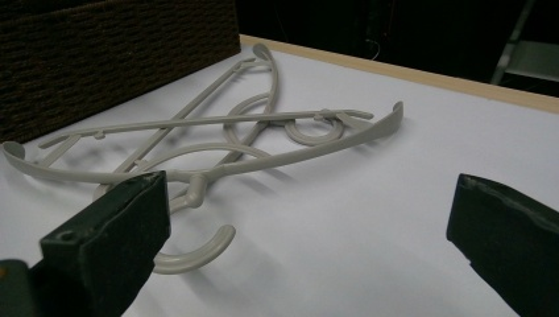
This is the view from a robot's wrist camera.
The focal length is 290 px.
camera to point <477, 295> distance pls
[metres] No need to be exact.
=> 0.17m
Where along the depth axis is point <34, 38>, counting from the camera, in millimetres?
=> 311mm
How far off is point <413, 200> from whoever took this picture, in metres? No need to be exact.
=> 0.23m
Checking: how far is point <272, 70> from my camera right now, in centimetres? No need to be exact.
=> 44cm
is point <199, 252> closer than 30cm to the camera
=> yes
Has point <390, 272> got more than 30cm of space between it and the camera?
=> no
